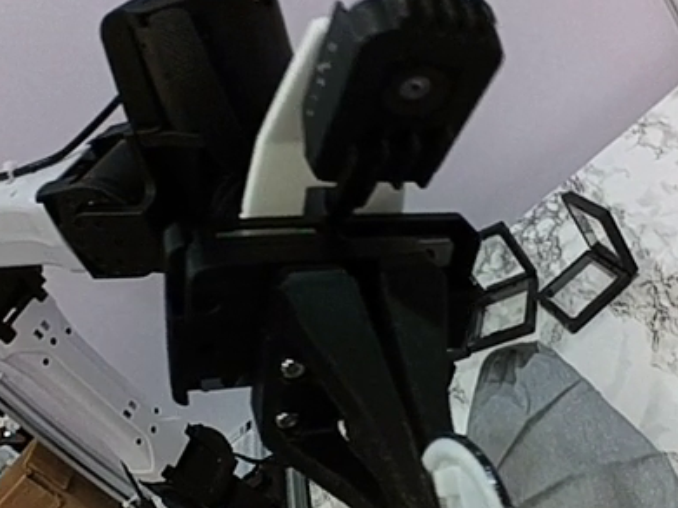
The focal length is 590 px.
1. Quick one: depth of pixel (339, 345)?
~142 mm
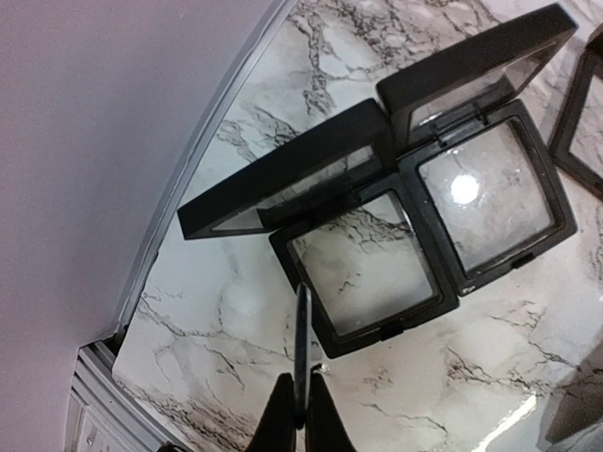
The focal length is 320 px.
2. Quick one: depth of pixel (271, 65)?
~159 mm
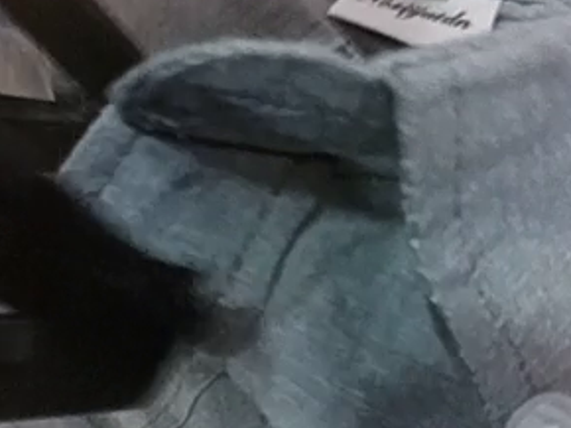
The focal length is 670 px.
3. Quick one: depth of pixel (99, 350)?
~66 mm
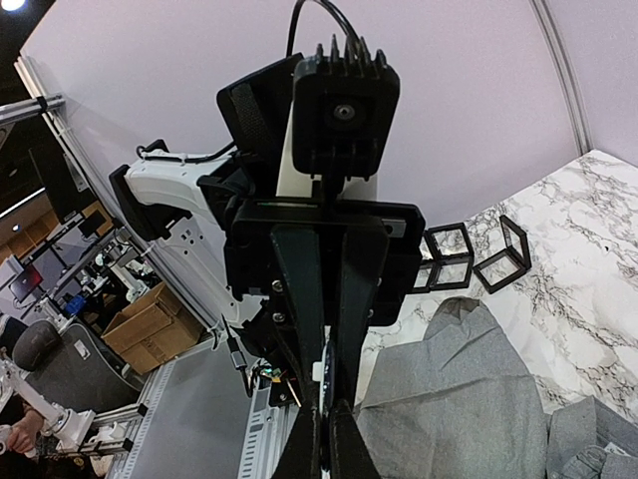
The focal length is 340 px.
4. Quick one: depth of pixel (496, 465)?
~244 mm
